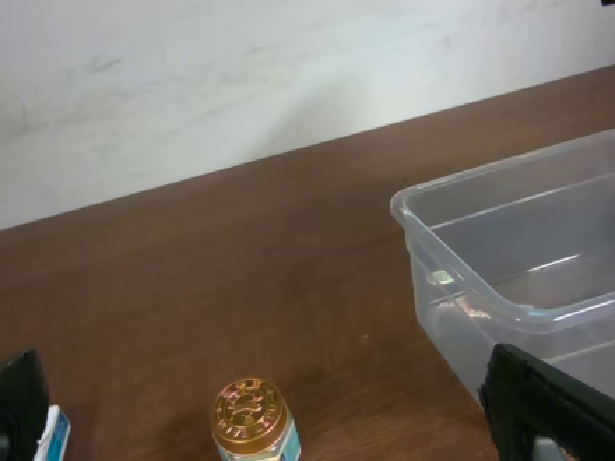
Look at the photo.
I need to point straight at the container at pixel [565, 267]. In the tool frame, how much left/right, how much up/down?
22.5 centimetres right; 11.8 centimetres down.
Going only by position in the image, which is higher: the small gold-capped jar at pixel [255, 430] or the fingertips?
The fingertips.
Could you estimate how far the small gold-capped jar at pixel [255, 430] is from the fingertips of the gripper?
14.1 centimetres.
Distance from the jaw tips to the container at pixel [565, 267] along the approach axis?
22.0 centimetres.
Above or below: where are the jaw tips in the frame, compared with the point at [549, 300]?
Below.
